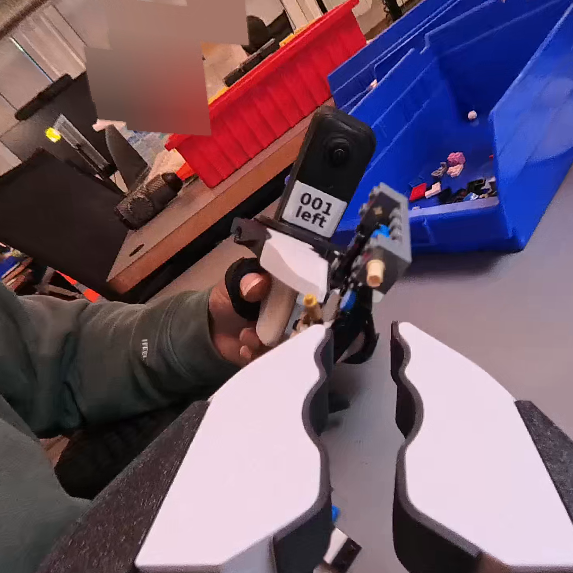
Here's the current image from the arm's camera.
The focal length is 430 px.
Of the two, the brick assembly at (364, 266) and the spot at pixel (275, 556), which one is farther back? The brick assembly at (364, 266)
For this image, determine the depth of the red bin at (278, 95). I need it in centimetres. Approximately 84.5 cm
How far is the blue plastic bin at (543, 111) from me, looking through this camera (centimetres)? Approximately 29.1 cm
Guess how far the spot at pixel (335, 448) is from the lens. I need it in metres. Approximately 0.264 m
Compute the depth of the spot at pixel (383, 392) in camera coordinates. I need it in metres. Approximately 0.276 m
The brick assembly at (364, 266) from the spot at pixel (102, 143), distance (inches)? Approximately 197.7 in
